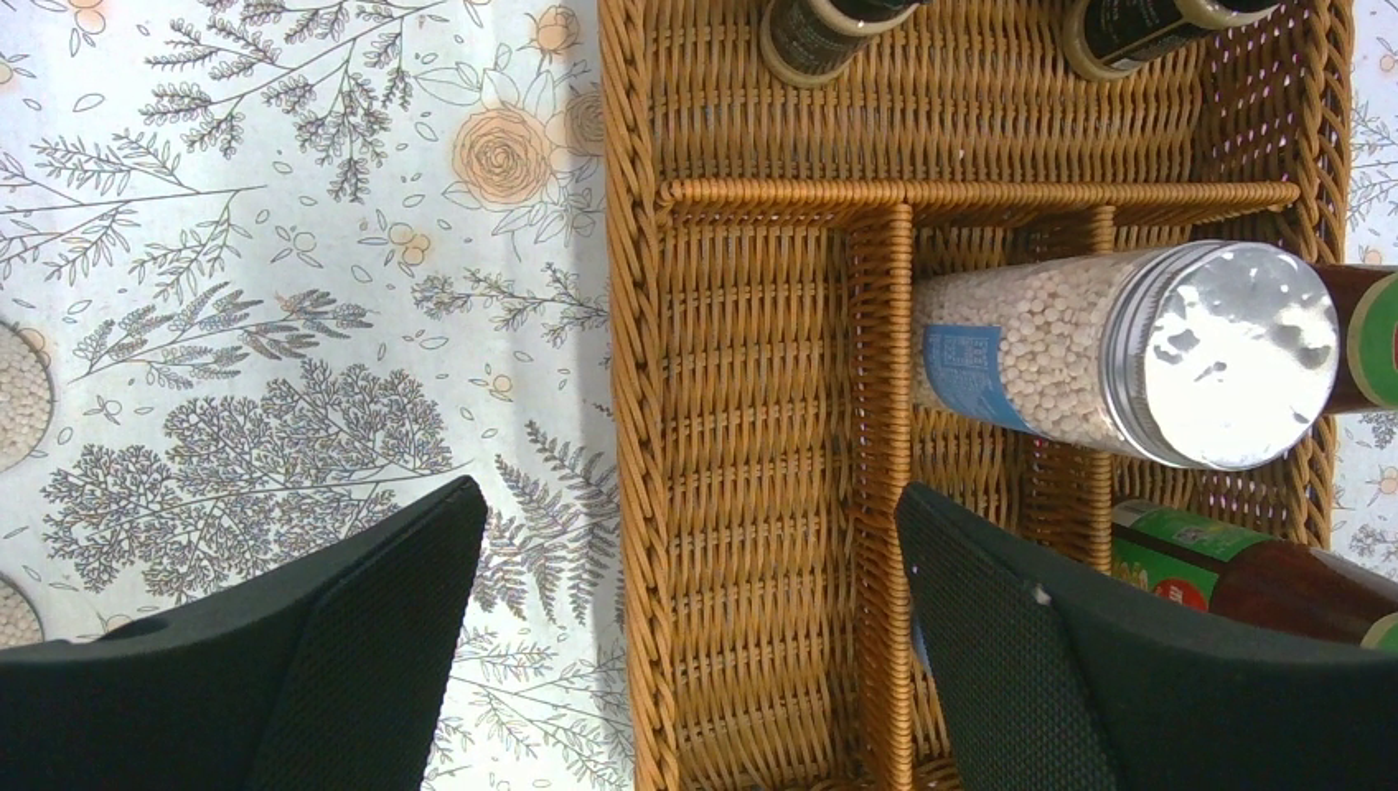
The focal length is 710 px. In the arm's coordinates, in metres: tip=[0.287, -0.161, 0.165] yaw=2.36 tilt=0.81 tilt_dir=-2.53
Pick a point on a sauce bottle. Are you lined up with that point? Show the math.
Sauce bottle: at (1273, 584)
Going straight down, the gripper lands at: (644, 435)
Offset right in the picture ≈ 0.208 m
Offset up in the picture ≈ -0.049 m
Picture right, in the arm's axes = (cos(yaw), sin(yaw)) = (cos(2.36), sin(2.36)) = (-0.710, 0.704)
Picture up, in the arm's axes = (-sin(yaw), cos(yaw)) = (-0.704, -0.710)
Move = offset right × picture right + offset up × picture up = 0.208 × (-0.710, 0.704) + (-0.049) × (-0.704, -0.710) = (-0.113, 0.181) m
New position = tip + move = (0.287, -0.161) + (-0.113, 0.181) = (0.174, 0.020) m
Length of the move = √((-0.113)² + 0.181²) = 0.213 m
Lined up (within 0.02 m)? 0.213 ≥ 0.02, so no
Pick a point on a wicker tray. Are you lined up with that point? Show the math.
Wicker tray: at (958, 163)
Going straight down, the gripper lands at: (644, 435)
Offset right in the picture ≈ 0.144 m
Offset up in the picture ≈ 0.112 m
Picture right, in the arm's axes = (cos(yaw), sin(yaw)) = (cos(2.36), sin(2.36)) = (-0.710, 0.704)
Picture up, in the arm's axes = (-sin(yaw), cos(yaw)) = (-0.704, -0.710)
Move = offset right × picture right + offset up × picture up = 0.144 × (-0.710, 0.704) + 0.112 × (-0.704, -0.710) = (-0.181, 0.022) m
New position = tip + move = (0.287, -0.161) + (-0.181, 0.022) = (0.106, -0.139) m
Length of the move = √((-0.181)² + 0.022²) = 0.182 m
Lined up (within 0.02 m)? 0.182 ≥ 0.02, so no
